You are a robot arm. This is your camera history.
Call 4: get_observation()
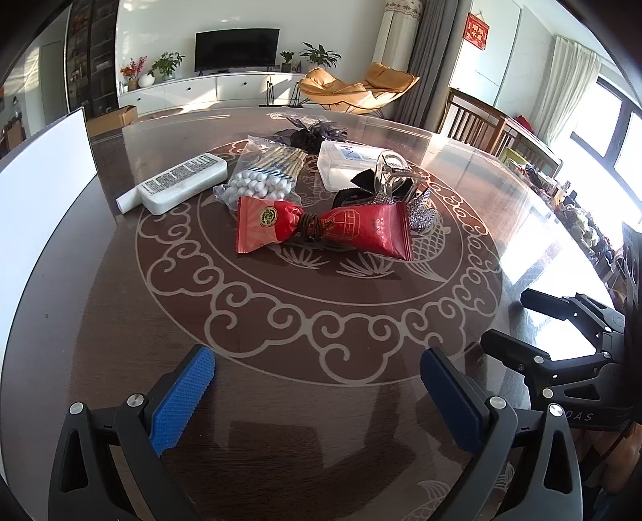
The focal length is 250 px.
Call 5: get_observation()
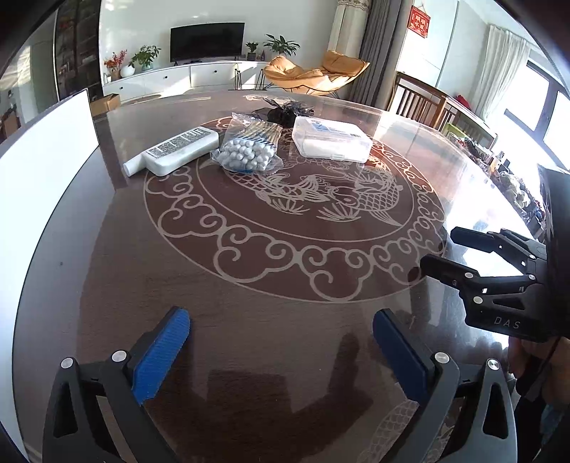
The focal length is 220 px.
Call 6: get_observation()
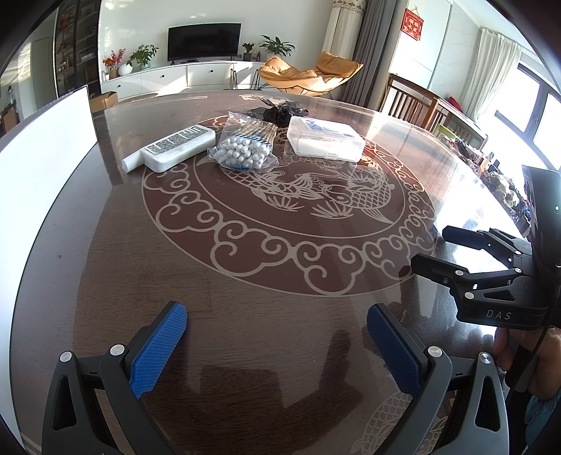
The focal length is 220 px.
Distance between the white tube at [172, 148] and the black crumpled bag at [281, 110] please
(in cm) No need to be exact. ~17 cm
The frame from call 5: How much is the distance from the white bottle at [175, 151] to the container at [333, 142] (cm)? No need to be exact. ~17 cm
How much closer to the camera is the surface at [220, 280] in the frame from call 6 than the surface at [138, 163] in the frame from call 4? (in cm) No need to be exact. 10 cm
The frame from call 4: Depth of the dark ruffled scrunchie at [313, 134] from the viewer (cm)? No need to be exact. ~26 cm
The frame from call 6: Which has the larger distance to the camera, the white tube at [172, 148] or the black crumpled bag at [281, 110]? The black crumpled bag
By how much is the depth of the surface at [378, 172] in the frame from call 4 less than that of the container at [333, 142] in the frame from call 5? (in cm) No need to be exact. 5 cm
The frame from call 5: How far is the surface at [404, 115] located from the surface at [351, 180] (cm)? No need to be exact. ~240 cm
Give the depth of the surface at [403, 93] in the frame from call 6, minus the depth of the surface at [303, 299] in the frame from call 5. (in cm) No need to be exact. 143 cm
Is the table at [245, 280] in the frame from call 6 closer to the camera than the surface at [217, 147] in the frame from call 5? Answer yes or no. Yes
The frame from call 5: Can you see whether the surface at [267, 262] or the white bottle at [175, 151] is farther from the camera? The white bottle at [175, 151]
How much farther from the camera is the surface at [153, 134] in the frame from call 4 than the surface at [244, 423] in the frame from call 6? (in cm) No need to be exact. 21 cm
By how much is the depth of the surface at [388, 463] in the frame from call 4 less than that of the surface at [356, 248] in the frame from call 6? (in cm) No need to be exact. 7 cm
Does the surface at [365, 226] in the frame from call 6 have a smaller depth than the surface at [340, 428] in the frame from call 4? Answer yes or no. No
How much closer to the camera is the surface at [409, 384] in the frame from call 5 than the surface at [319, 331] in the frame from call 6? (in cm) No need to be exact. 6 cm
